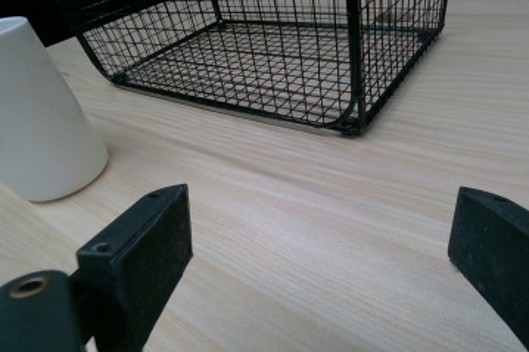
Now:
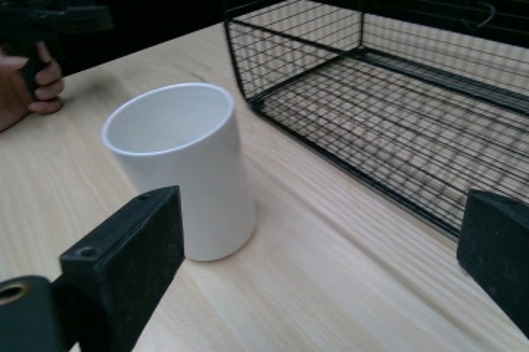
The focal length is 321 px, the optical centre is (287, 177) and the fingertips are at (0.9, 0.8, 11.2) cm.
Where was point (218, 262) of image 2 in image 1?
[69, 198]
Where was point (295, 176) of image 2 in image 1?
[150, 120]
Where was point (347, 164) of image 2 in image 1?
[205, 99]
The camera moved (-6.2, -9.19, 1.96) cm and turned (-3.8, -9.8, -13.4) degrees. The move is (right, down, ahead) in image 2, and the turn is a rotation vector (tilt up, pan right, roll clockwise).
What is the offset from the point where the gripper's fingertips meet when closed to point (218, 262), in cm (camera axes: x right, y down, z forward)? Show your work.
In image 1: (69, 198)
Lens distortion: small
Without the rotation = (69, 198) rotated by (3.8, 9.8, 13.4) degrees = (144, 135)
Parallax in y = 135 - 262 = -127 px
Pixels from centre = 135 - 177 = -42 px
Depth = (focal length · move down - pixels from centre · move ahead) / parallax = (321 · (-9.19) - (-42) · 1.96) / (-127) = (-2949.99 - (-82.32)) / (-127) = -2867.67 / (-127) = 22.6 cm
Right of the camera = (x - centre x) · depth / focal length = (218 - 287) · 22.6 / 321 = -4.9 cm
Down from the camera = (y - centre y) · depth / focal length = (262 - 177) · 22.6 / 321 = 6.0 cm
From the fingertips = (right, down, depth) - fingertips = (-4.9, 6.0, 22.6) - (0.9, 0.8, 11.2) = (-5.8, 5.2, 11.4) cm
Between the fingers? no
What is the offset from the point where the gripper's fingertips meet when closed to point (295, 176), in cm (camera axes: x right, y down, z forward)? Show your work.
In image 1: (150, 120)
Lens distortion: small
Without the rotation = (150, 120) rotated by (3.8, 9.8, 13.4) degrees = (227, 78)
Parallax in y = 78 - 176 = -98 px
Pixels from centre = 78 - 177 = -99 px
Depth = (focal length · move down - pixels from centre · move ahead) / parallax = (321 · (-9.19) - (-99) · 1.96) / (-98) = (-2949.99 - (-194.04)) / (-98) = -2755.95 / (-98) = 28.1 cm
Right of the camera = (x - centre x) · depth / focal length = (295 - 287) · 28.1 / 321 = 0.7 cm
Down from the camera = (y - centre y) · depth / focal length = (176 - 177) · 28.1 / 321 = -0.1 cm
From the fingertips = (right, down, depth) - fingertips = (0.7, -0.1, 28.1) - (0.9, 0.8, 11.2) = (-0.2, -0.9, 16.9) cm
Between the fingers? no
